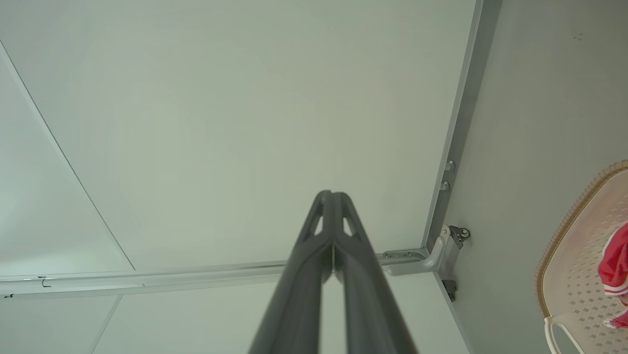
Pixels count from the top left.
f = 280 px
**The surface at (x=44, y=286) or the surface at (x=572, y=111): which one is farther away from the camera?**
surface at (x=44, y=286)

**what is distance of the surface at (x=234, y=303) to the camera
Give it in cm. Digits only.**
96.1

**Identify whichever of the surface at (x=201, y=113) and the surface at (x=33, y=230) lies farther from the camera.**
surface at (x=33, y=230)

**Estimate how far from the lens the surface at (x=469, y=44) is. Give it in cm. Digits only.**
71.2

